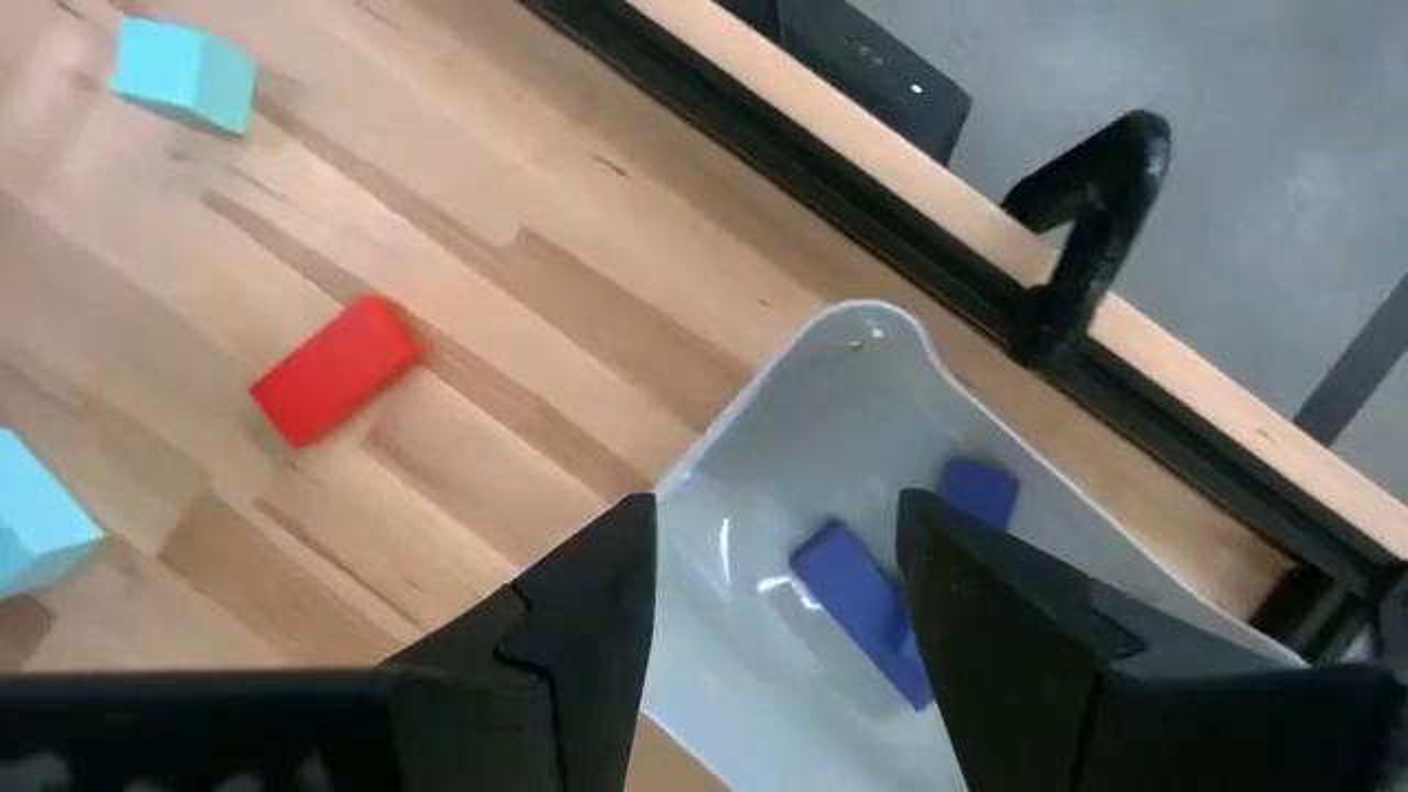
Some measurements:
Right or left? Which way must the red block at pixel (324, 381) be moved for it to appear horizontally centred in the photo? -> right
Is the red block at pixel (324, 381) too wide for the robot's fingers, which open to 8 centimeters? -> No
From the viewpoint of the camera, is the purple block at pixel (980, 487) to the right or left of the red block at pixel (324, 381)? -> right
